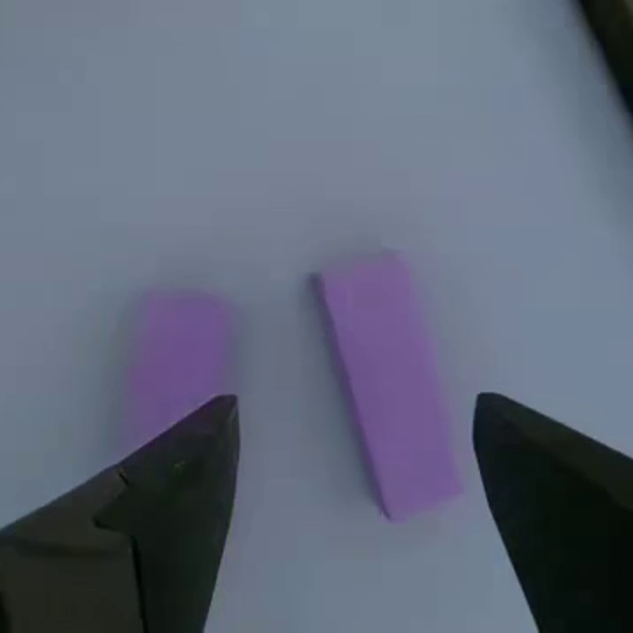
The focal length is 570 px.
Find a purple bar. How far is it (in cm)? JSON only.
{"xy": [400, 412], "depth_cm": 17.8}
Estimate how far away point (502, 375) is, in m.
0.19
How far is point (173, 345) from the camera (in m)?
0.17
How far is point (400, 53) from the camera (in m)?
0.17
